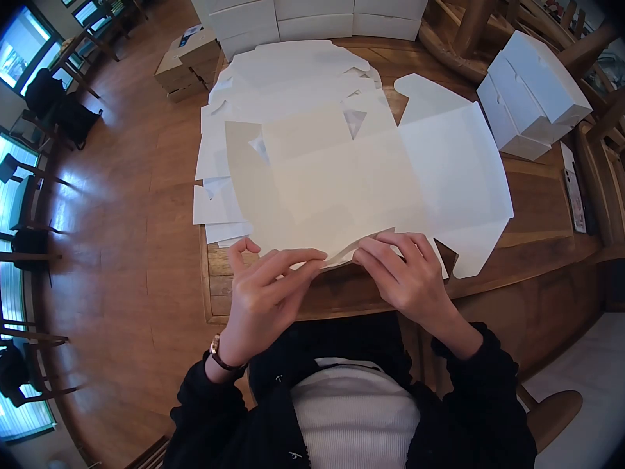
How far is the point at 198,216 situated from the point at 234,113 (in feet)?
0.592

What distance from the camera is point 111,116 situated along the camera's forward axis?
1.418 meters

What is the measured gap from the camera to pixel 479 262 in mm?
266

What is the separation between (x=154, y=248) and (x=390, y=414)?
1.348m

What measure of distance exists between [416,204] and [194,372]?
40.5cm

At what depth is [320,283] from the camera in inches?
12.54

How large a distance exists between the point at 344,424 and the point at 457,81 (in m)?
0.660

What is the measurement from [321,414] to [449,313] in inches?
7.54

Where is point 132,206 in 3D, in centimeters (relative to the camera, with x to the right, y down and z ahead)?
(-110.8, -17.8, 117.5)

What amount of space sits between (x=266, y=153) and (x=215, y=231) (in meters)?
0.134

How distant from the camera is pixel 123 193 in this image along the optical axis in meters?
1.208

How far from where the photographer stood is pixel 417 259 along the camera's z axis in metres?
0.231

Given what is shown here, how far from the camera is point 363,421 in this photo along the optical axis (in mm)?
211

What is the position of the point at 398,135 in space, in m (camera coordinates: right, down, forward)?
(0.122, -0.140, 0.305)

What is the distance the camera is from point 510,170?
1.070 feet

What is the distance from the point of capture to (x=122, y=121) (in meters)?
1.333

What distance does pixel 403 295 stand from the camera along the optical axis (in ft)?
0.737

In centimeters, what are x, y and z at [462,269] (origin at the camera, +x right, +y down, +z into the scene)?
(20.4, 4.7, 28.0)
